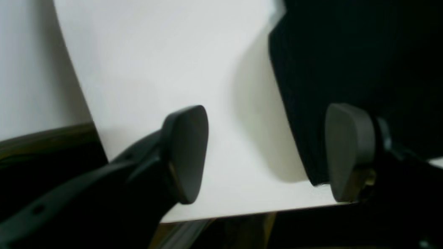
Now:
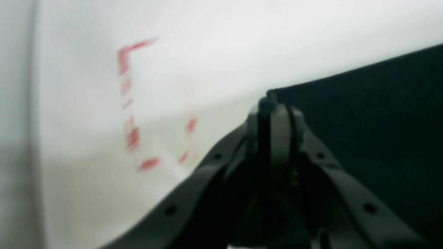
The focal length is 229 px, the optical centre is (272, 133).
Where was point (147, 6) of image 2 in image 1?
out of view
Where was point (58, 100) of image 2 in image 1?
out of view
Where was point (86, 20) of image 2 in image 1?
out of view
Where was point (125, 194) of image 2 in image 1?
out of view
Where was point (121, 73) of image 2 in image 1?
out of view
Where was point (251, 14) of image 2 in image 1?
out of view
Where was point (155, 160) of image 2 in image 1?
out of view
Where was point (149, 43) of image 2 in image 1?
out of view
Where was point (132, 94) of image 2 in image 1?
out of view
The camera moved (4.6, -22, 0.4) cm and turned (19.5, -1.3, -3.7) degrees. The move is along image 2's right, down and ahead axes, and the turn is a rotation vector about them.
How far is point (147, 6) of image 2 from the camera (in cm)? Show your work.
In image 1: out of view, so can't triangulate
Depth by eye ≈ 27.8 cm
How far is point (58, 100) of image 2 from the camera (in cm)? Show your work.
In image 1: out of view, so can't triangulate
Depth by eye ≈ 30.3 cm
